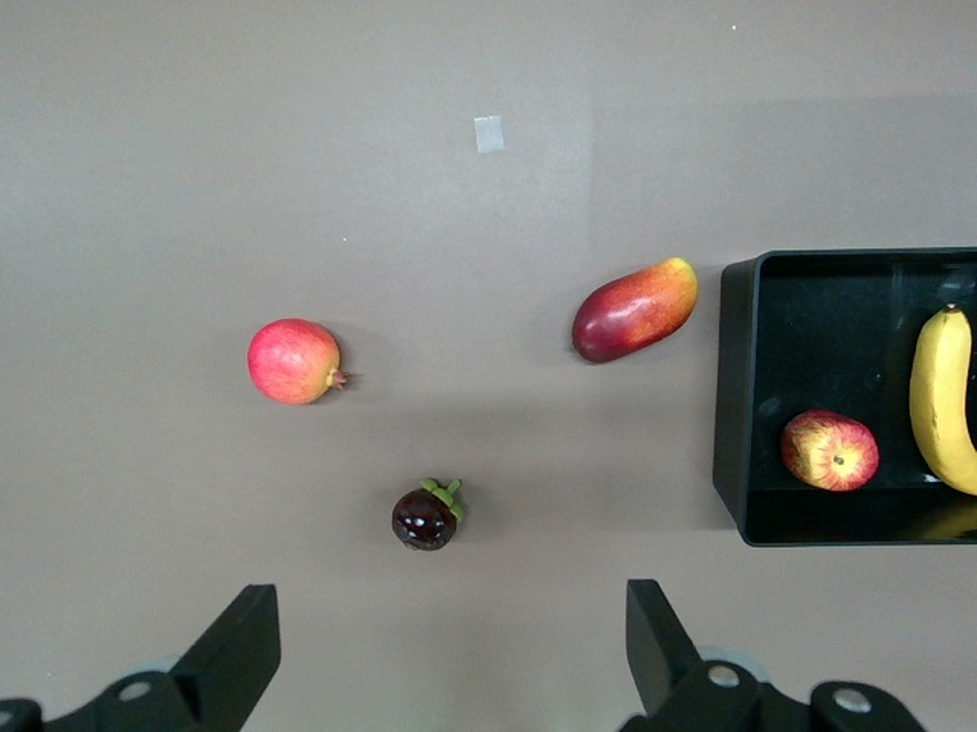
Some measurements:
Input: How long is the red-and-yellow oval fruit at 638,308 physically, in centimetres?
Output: It's 11.2 centimeters long.
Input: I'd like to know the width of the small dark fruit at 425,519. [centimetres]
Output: roughly 6.5 centimeters
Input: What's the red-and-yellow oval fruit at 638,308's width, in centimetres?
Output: Just about 5.9 centimeters.
